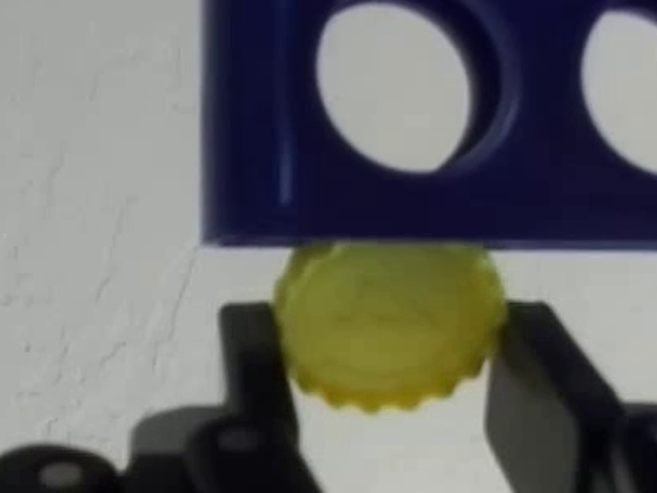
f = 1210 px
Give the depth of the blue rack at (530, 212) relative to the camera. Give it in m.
0.158 meters

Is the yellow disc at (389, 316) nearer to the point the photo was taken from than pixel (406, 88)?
yes

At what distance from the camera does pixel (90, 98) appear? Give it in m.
0.320 meters

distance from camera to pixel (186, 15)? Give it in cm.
34.9 centimeters

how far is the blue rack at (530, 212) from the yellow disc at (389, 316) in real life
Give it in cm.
2.2 centimeters

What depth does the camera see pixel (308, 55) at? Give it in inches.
6.0 inches

